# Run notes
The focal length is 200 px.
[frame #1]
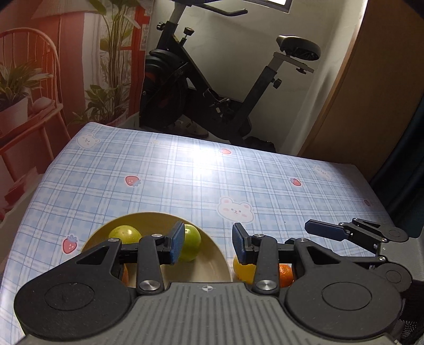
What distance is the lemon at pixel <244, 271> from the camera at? That's 0.224 m.
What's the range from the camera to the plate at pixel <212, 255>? Its depth is about 0.249 m.
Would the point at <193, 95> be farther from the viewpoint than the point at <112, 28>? Yes.
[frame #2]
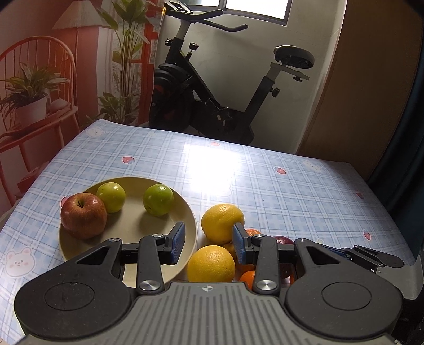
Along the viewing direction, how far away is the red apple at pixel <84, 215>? Close to 0.201 m.
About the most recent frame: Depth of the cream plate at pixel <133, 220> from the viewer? 0.273 m, roughly.
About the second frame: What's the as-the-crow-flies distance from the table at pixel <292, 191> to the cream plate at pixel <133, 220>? Roughly 0.322 m in a straight line.
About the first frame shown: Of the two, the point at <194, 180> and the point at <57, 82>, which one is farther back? The point at <57, 82>, it's more distant.
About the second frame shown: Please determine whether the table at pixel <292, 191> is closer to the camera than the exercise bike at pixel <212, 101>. Yes.
